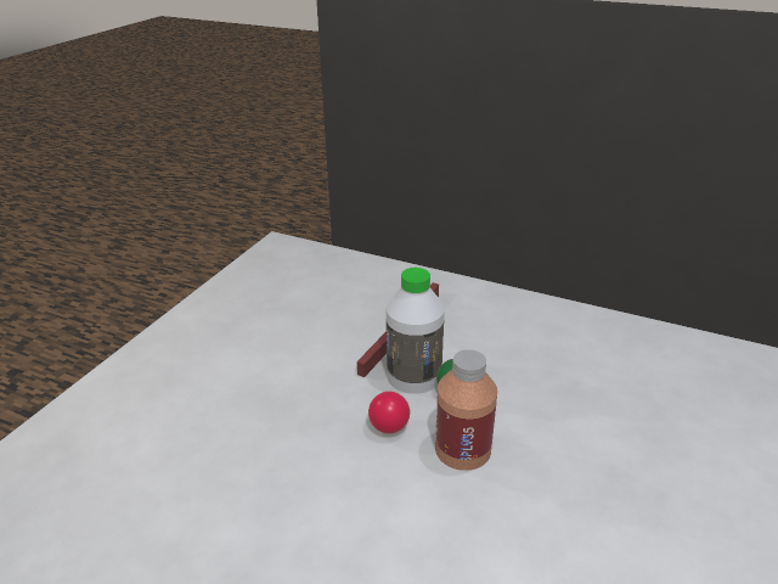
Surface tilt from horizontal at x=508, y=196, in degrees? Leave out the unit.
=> 90
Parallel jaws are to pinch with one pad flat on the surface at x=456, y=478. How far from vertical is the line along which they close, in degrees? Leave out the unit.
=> 0
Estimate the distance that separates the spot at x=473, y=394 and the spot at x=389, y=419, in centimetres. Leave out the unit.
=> 10
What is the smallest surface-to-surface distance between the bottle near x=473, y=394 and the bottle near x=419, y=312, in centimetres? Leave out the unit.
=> 6
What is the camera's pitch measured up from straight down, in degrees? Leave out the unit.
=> 57
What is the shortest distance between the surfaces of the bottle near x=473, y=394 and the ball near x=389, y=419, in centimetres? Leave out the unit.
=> 3
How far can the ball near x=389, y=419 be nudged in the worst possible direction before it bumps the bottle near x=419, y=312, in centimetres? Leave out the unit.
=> 4
